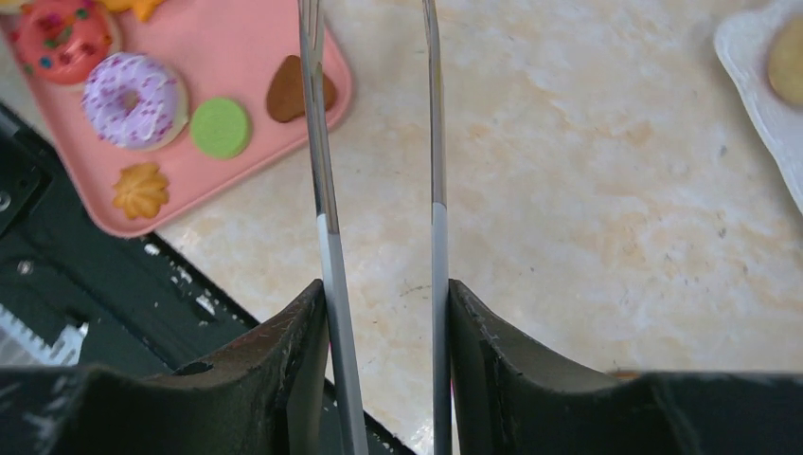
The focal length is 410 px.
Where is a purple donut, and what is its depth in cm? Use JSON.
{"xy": [134, 94], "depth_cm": 28.3}
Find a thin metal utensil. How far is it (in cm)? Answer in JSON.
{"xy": [338, 305], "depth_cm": 13.0}
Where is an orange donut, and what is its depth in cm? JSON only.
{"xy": [65, 38], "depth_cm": 28.5}
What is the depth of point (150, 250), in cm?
31.1
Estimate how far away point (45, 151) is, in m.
0.32
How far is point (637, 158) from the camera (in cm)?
28.4
